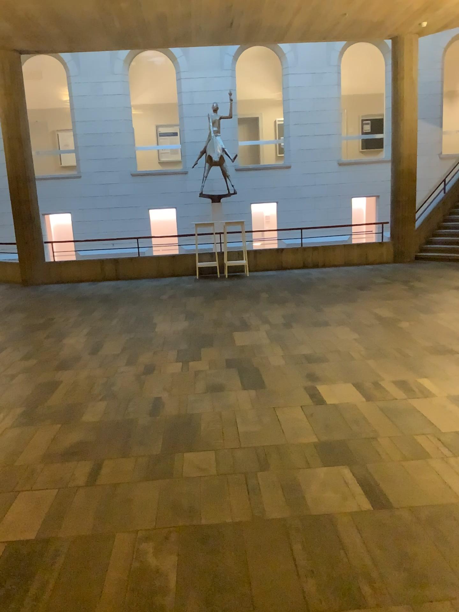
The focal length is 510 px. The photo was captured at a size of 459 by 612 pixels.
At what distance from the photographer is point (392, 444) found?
10.4ft

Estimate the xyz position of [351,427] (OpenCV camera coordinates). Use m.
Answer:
(0.83, 0.87, 3.43)

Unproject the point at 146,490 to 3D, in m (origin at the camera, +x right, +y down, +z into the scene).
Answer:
(-0.46, 1.05, 2.80)

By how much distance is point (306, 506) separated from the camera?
2582 mm

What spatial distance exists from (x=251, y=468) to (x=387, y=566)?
3.31 ft

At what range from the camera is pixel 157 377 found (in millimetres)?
4633

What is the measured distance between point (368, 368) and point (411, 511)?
216 cm

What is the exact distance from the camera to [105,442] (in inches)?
134

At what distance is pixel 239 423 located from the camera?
3617 millimetres

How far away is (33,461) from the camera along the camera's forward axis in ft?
10.4

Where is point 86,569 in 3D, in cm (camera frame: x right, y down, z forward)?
(-62, 118, 221)

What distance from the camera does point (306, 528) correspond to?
241 centimetres

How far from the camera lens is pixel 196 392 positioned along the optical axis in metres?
4.25

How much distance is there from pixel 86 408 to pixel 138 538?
1.74 metres

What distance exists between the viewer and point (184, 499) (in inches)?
106

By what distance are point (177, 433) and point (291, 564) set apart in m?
1.48
